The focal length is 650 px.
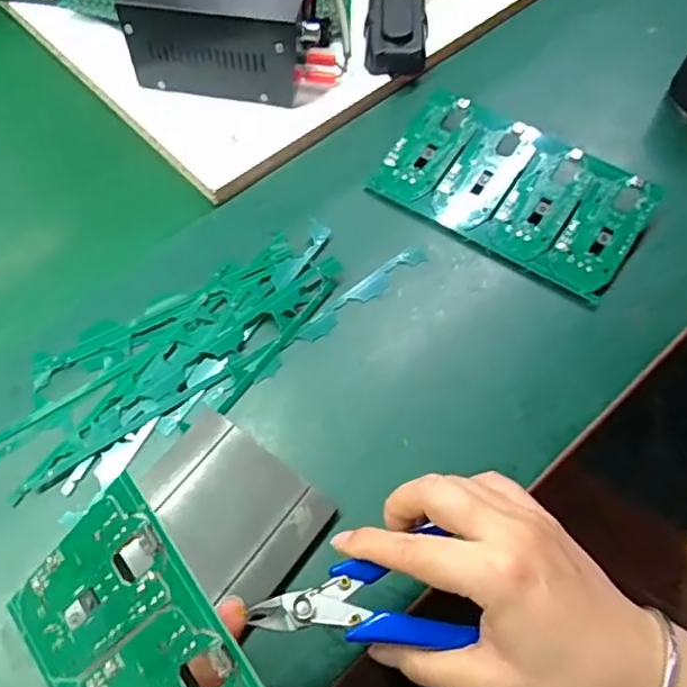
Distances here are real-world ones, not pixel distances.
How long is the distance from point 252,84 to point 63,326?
0.24 m

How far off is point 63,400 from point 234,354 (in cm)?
11.3

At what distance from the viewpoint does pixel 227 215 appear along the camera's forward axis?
489 mm

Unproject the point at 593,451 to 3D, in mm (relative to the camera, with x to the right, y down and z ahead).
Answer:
(318, 139, 840)

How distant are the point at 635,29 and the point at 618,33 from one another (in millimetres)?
15

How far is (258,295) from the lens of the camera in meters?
0.45

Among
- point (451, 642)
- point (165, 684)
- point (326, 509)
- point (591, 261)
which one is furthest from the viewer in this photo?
point (591, 261)

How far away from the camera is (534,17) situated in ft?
2.05

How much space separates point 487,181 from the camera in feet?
1.62

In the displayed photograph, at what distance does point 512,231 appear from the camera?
476 mm

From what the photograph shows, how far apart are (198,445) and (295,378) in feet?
0.26

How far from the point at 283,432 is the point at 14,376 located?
18.2cm

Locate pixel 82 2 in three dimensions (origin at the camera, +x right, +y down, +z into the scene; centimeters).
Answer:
(-23.3, -30.2, 57.8)

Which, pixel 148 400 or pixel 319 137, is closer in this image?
pixel 148 400

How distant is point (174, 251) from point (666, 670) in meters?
0.39

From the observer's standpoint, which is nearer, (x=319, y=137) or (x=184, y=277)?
(x=184, y=277)

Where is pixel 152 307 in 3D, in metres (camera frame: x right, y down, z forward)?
(-0.131, -0.024, 0.435)

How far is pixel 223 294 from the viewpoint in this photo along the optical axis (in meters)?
0.44

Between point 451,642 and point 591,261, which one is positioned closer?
point 451,642

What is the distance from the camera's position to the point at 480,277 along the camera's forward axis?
1.533ft

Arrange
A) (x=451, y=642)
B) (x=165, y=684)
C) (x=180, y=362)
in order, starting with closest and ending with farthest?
1. (x=165, y=684)
2. (x=451, y=642)
3. (x=180, y=362)

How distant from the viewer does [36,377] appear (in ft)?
1.35

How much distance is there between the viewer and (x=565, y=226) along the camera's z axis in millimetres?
478
